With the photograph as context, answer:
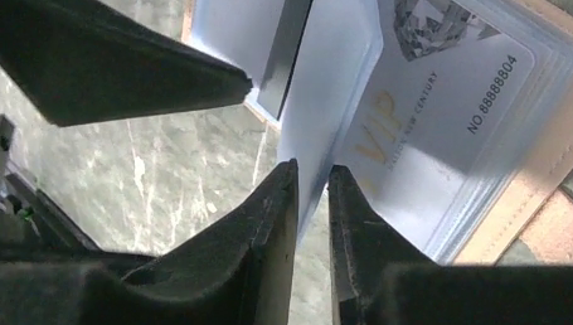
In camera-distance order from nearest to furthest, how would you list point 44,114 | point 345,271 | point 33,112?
point 345,271
point 44,114
point 33,112

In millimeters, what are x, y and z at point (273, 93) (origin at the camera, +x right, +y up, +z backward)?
(-4, 26, -208)

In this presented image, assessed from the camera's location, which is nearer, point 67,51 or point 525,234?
point 525,234

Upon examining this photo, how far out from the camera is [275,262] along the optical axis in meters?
0.094

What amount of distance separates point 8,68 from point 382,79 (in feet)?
0.400

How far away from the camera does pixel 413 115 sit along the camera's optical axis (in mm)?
167

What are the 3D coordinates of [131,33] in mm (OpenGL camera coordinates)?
(-50, 42, -179)

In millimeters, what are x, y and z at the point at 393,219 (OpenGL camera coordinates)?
(37, -20, -190)

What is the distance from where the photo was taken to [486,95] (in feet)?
0.478

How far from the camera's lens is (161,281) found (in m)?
0.074

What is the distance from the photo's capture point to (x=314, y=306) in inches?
10.29

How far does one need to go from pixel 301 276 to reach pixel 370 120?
0.342ft

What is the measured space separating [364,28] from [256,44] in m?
0.060

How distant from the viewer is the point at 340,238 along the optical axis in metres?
0.092

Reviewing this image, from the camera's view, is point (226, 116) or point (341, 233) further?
point (226, 116)

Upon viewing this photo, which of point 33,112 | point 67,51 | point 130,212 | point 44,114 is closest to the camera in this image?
point 67,51

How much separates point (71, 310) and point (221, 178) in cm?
24.8

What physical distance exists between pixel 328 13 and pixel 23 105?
43.5 centimetres

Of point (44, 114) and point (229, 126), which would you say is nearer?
point (44, 114)

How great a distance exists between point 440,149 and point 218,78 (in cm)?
8.1

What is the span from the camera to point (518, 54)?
0.134 m

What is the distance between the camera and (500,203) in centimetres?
15.4

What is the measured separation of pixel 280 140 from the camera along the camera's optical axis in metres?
0.217
